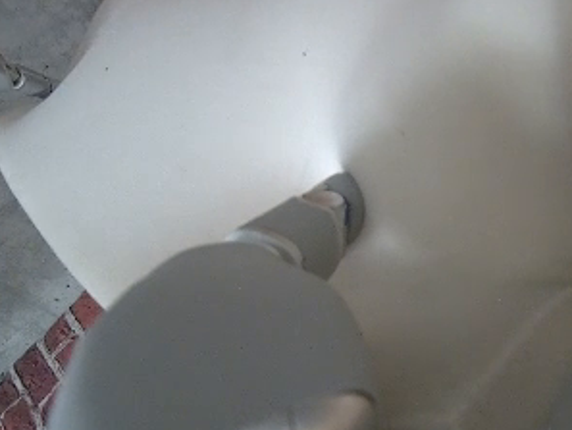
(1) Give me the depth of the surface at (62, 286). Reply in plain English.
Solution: The camera is separated from the surface at (62, 286) by 43.8 inches.
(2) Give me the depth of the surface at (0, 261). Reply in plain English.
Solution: The z-distance from the camera to the surface at (0, 261) is 40.5 inches.
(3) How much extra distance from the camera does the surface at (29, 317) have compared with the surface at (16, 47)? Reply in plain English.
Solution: In this image, the surface at (29, 317) is behind the surface at (16, 47) by roughly 6.2 inches.
